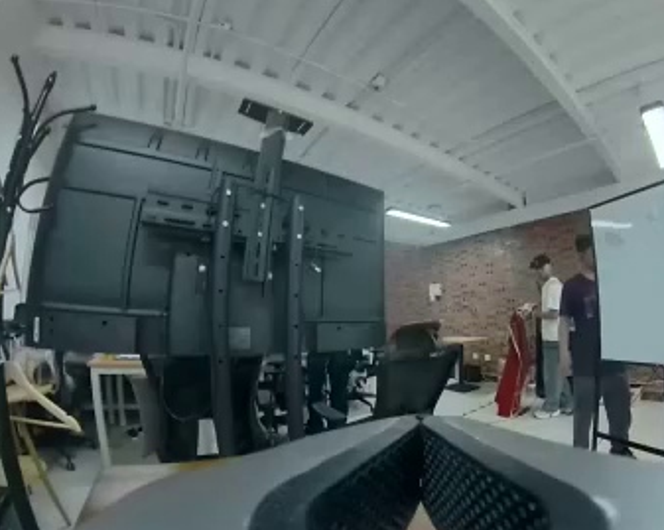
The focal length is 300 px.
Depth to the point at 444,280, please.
It's roughly 4341 mm from the lens.
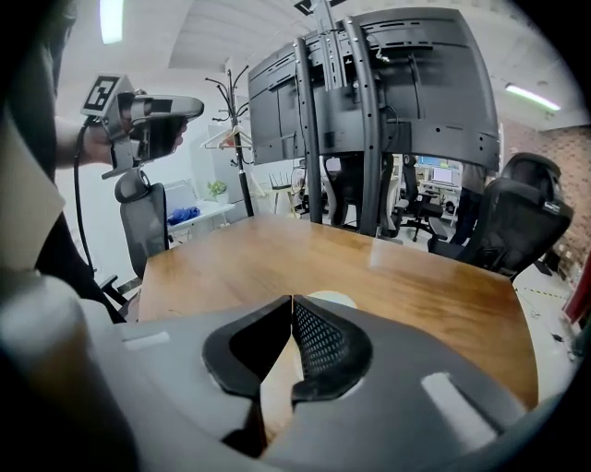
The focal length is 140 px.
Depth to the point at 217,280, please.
It's roughly 279 mm from the lens.
